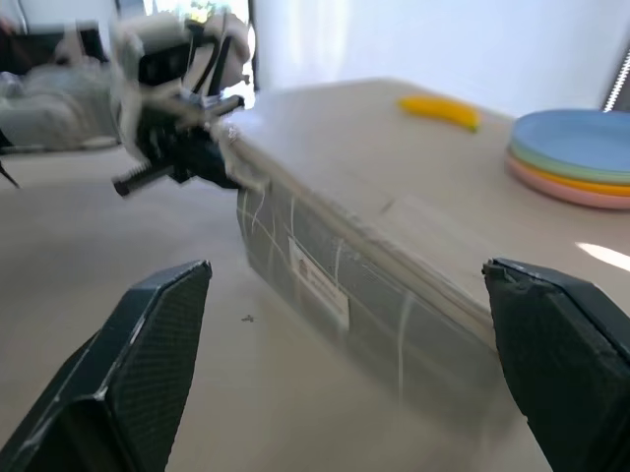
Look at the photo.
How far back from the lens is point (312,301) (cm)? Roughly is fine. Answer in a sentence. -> The depth of point (312,301) is 26 centimetres.
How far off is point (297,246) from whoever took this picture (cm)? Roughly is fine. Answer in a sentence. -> From the lens, point (297,246) is about 24 centimetres away.
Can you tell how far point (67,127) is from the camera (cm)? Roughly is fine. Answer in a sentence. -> Seen from the camera, point (67,127) lies at a depth of 31 centimetres.
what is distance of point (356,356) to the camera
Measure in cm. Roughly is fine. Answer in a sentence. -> Relative to the camera, point (356,356) sits at a depth of 25 centimetres.
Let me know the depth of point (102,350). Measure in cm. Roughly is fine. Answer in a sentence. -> The camera's distance to point (102,350) comes out to 6 centimetres.
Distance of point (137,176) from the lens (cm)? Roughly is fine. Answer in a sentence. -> Point (137,176) sits 29 centimetres from the camera.
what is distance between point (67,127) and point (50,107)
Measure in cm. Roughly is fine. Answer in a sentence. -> A string stretched from point (67,127) to point (50,107) would measure 2 centimetres.
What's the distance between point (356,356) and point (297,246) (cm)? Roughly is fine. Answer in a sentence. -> Measured point to point, point (356,356) and point (297,246) are 8 centimetres apart.
